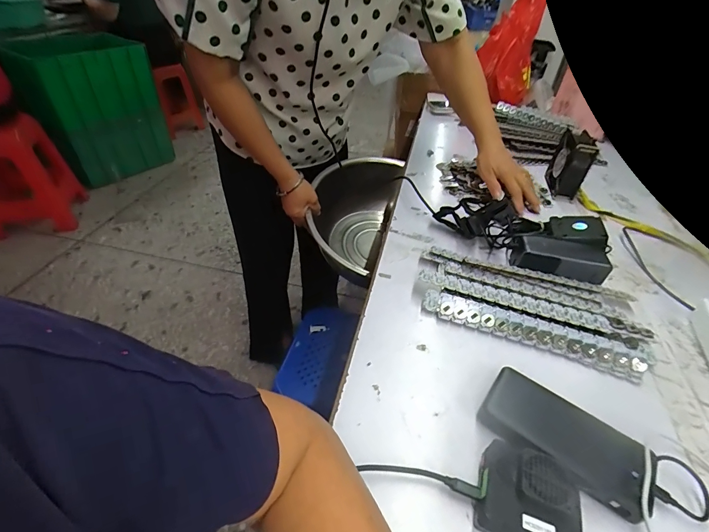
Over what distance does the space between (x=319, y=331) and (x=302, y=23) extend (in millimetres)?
630

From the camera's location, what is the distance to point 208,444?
192 mm

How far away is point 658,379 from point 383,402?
0.34m

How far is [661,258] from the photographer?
0.63 metres

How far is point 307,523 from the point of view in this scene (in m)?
0.21

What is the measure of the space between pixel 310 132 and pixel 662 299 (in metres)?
0.71

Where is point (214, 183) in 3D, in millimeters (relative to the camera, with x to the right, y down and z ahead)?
(-869, -509, 2187)

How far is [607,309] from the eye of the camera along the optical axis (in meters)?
0.50

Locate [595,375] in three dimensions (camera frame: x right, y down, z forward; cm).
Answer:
(29.8, 13.6, 43.4)

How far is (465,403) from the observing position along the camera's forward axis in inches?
15.65

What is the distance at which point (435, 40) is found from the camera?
28.73 inches

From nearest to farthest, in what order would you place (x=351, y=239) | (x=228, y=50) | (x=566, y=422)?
(x=566, y=422), (x=228, y=50), (x=351, y=239)

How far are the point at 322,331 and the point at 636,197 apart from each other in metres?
0.81

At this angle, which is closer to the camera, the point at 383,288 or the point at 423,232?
the point at 383,288

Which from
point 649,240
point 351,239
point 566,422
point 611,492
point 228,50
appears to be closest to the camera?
point 611,492

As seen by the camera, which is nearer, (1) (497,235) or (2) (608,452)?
(2) (608,452)

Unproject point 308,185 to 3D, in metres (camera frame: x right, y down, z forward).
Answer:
(-0.098, -0.171, 0.751)

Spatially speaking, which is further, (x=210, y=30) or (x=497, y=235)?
(x=497, y=235)

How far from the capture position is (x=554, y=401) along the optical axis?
0.39 metres

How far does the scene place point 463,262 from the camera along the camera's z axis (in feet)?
1.81

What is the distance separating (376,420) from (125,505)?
0.26 metres

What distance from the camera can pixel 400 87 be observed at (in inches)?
57.35

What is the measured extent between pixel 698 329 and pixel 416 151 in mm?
650
